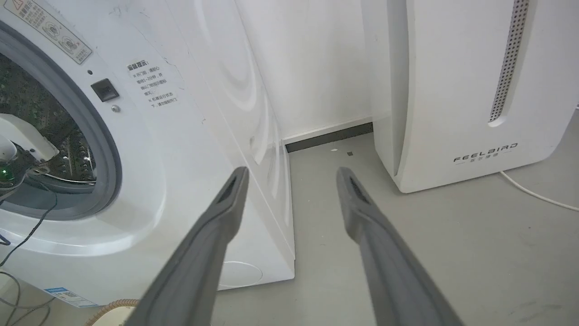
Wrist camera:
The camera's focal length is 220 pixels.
Question: Between the white FEELBIRD appliance at pixel [453, 91] and the washing machine at pixel [190, 136], which is nearer the lens?
A) the white FEELBIRD appliance B) the washing machine
Answer: B) the washing machine

Question: Could you estimate how far the spot at [459, 102] is from the camera?
A) 14.1 cm B) 23.9 cm C) 8.3 cm D) 40.4 cm
Answer: D) 40.4 cm

Question: Depth estimate for the spot at [295, 48], please.
A) 98.1 cm B) 66.8 cm
Answer: B) 66.8 cm

Question: Of the spot at [467, 315] and the spot at [459, 244], which has the smaller depth?
A) the spot at [459, 244] B) the spot at [467, 315]
Answer: B) the spot at [467, 315]

Question: Is the spot at [350, 26] set back farther from the camera than the spot at [405, 88]?
A) No B) Yes
Answer: B) Yes

